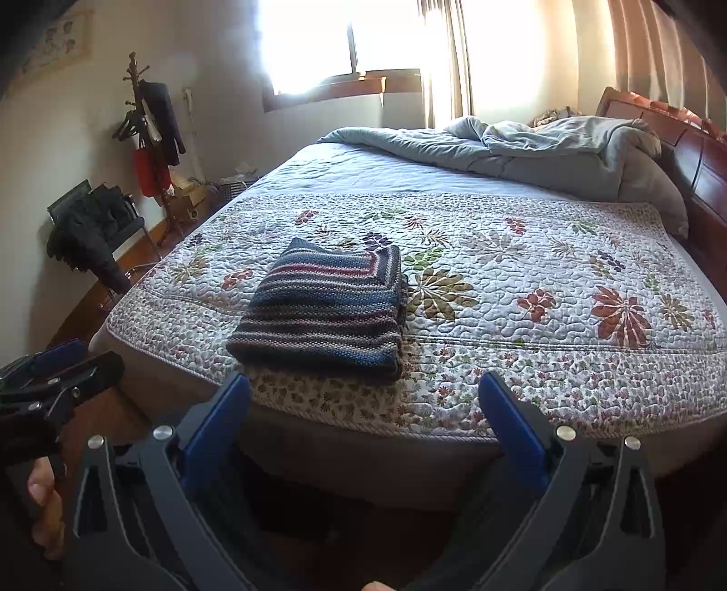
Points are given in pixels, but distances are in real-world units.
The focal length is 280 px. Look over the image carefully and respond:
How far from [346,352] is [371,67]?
2332 millimetres

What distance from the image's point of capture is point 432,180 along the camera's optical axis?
3.305 ft

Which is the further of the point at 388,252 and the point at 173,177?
the point at 173,177

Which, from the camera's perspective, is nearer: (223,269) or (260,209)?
(223,269)

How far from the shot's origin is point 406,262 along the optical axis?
1.833ft

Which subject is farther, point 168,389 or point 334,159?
point 334,159

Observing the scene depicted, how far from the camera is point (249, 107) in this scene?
1932mm

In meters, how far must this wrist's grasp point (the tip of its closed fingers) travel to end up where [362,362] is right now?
0.205

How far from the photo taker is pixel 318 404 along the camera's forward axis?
0.349 m

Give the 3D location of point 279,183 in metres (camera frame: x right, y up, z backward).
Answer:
(-0.382, 0.513, -1.130)

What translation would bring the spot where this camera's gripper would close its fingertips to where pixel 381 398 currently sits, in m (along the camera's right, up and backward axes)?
(0.020, -0.094, -0.218)

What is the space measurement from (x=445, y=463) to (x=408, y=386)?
0.394 feet

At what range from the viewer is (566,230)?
0.604 metres

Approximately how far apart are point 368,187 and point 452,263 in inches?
24.39

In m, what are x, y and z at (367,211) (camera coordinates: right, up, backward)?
(0.006, 0.256, -0.796)

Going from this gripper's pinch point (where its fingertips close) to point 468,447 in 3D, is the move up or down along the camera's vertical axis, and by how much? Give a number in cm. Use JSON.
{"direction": "down", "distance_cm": 14.8}

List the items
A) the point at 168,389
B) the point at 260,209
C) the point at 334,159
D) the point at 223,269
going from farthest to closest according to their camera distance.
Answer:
the point at 334,159, the point at 260,209, the point at 223,269, the point at 168,389

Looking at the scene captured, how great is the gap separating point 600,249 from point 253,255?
88.5 cm

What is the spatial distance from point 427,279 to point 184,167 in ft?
9.189

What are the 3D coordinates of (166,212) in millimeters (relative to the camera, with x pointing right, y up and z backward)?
(-1679, 731, -1842)

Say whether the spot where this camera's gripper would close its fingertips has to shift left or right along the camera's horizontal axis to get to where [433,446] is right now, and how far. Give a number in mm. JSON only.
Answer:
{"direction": "right", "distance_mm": 83}

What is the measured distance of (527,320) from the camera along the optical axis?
40.4 centimetres

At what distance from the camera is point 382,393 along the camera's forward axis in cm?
35.2

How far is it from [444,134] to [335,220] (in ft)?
3.284

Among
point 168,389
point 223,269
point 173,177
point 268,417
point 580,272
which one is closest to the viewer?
point 268,417

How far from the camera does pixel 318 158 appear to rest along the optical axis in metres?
1.358

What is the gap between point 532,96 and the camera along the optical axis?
4.679 feet
